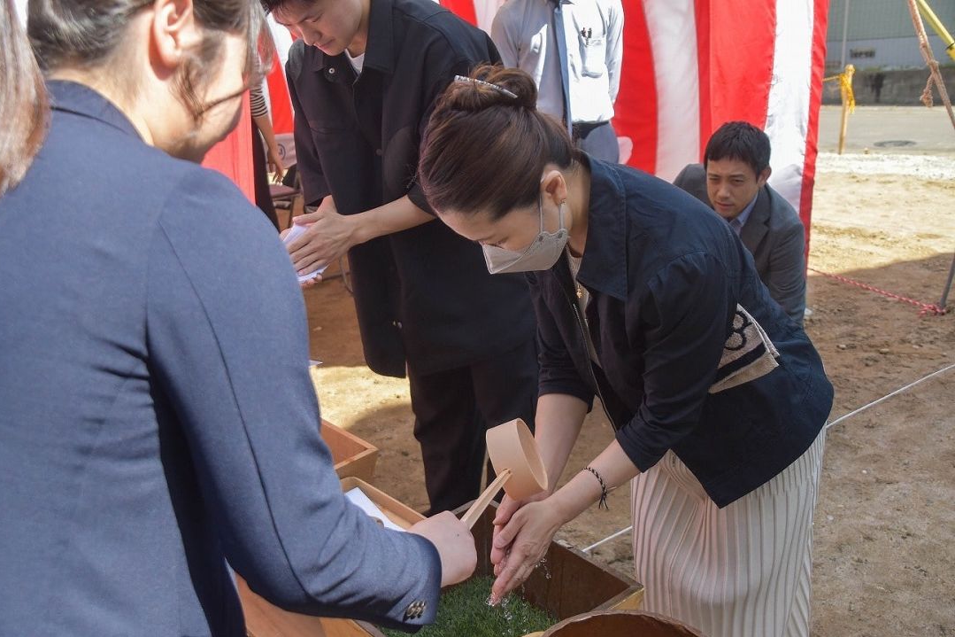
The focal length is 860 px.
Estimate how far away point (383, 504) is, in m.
2.175
